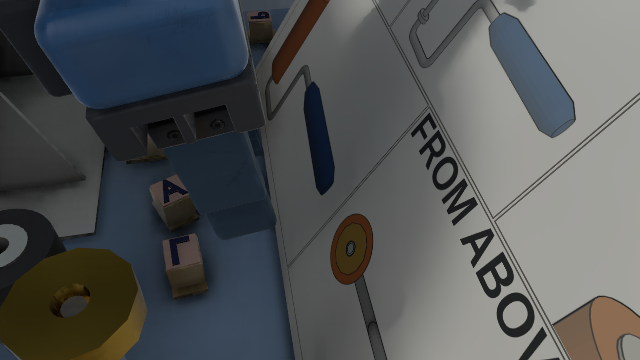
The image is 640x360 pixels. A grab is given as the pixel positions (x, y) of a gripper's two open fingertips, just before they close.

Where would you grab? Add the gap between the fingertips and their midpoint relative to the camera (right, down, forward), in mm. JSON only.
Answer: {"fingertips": [[150, 281], [222, 264]], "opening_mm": 42, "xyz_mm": [-79, 55, 294]}

